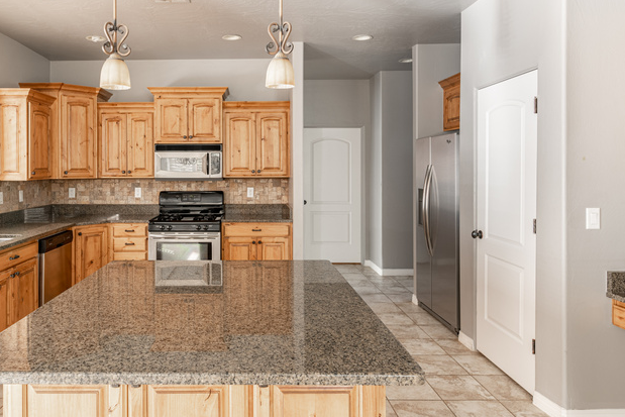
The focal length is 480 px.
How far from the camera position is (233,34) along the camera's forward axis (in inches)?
173

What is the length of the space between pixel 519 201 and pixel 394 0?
1.68 metres

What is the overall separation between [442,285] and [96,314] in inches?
138

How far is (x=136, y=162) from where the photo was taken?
498 cm

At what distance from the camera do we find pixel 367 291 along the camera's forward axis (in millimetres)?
5702

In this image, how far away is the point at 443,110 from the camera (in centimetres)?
500

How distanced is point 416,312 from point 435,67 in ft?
8.12

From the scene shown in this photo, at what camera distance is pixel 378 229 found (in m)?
6.64

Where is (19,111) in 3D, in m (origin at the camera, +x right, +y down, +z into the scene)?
(-2.63, -0.87, 3.91)

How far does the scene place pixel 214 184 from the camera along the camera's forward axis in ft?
17.7

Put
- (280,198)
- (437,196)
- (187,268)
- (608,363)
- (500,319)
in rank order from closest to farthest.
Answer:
(187,268) < (608,363) < (500,319) < (437,196) < (280,198)

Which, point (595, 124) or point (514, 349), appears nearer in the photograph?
point (595, 124)

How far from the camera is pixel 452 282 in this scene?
4384mm

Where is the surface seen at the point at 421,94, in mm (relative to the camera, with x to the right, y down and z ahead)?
(1076, -1180, 5074)

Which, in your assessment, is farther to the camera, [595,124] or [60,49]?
[60,49]

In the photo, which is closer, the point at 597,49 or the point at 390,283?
the point at 597,49

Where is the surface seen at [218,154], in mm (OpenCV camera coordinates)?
(-1015, -574, 4994)

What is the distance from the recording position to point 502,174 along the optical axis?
357 centimetres

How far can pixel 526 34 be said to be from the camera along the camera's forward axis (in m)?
3.19

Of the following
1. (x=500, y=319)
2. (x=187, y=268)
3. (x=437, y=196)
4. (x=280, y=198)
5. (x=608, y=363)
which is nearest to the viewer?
(x=187, y=268)

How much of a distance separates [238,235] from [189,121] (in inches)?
52.1

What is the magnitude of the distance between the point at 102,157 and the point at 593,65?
14.2 feet

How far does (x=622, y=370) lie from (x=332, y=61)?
3.93 metres
